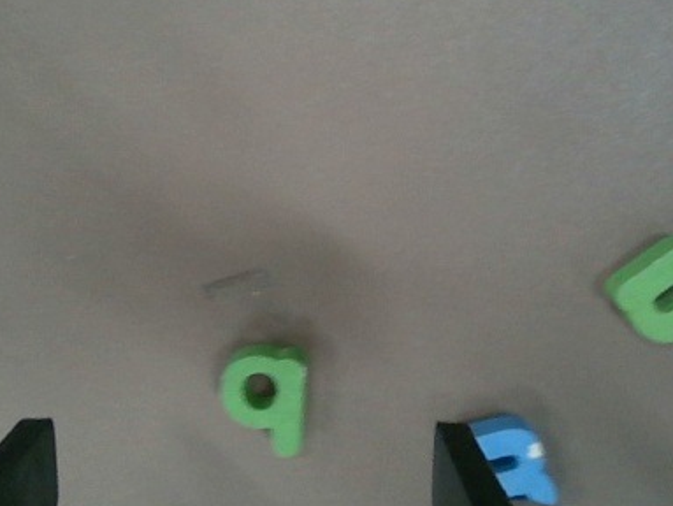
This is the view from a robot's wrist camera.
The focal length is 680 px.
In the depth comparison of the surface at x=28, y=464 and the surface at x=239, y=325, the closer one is the surface at x=28, y=464.
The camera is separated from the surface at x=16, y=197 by 189 mm.
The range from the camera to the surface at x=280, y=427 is 203 mm.
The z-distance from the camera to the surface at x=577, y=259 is 194 mm.
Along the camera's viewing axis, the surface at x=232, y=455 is 215 mm out.
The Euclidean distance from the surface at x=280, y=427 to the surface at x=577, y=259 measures 97 mm.
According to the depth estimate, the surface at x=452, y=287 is 197 mm from the camera.
